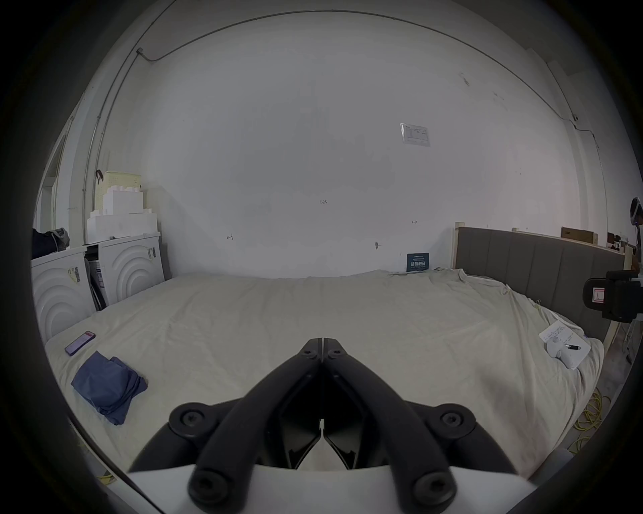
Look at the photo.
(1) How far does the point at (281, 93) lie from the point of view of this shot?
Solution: 1002 mm
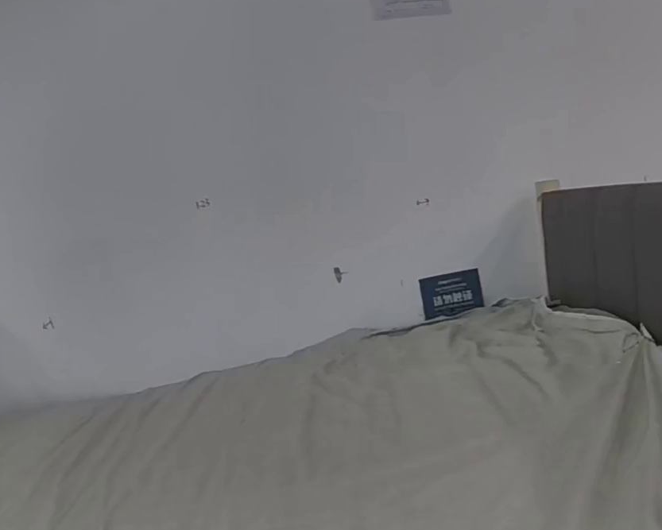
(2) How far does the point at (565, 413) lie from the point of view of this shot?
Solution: 520 mm
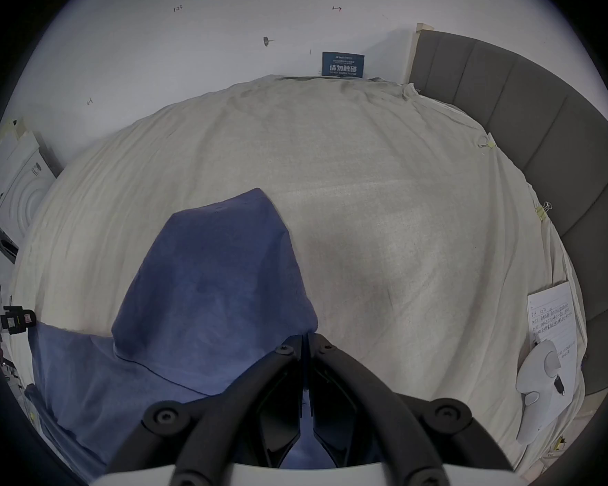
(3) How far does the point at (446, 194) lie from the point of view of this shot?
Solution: 201 mm
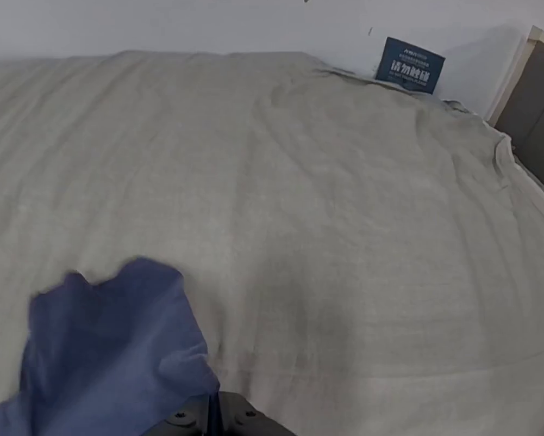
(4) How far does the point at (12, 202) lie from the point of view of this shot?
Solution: 297 mm
